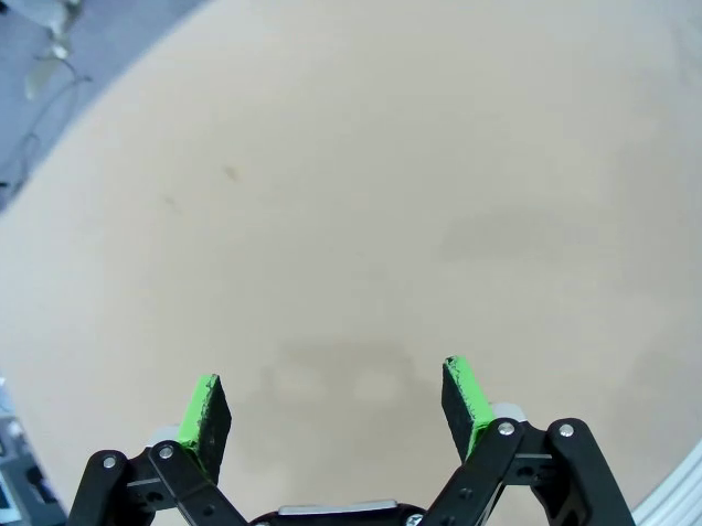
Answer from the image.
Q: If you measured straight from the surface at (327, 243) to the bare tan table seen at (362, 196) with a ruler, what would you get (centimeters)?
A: 4.2 centimeters.
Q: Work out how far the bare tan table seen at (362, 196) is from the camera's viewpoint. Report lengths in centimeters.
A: 28.5 centimeters.
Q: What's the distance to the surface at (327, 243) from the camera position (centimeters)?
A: 28.5 centimeters.
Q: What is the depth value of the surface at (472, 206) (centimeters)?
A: 27.1 centimeters.
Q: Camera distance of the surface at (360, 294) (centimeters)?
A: 27.5 centimeters.
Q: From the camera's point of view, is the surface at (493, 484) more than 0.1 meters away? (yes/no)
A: No.
